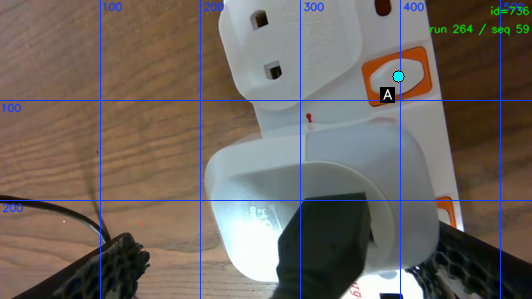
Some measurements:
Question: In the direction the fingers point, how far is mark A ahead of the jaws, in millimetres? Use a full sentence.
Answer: The forward offset of mark A from the gripper's fingertips along the approach axis is 19 millimeters.

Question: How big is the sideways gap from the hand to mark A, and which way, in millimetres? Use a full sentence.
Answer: The sideways correction needed to align the end effector with mark A is 45 millimeters right.

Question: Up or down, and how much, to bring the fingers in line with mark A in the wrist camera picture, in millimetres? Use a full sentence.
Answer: In the gripper frame, the vertical correction needed to align with mark A is 56 millimeters up.

